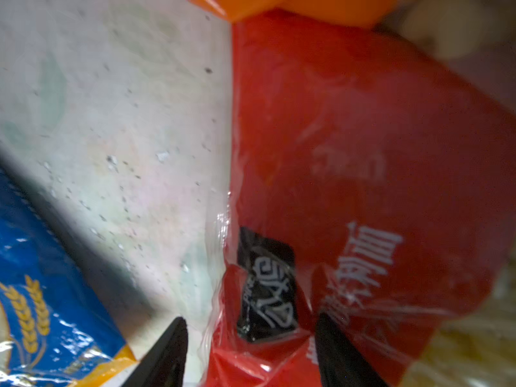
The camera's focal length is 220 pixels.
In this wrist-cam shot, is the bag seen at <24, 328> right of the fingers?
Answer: no
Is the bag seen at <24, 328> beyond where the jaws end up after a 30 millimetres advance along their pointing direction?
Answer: no
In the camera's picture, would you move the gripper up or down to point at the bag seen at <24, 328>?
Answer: down
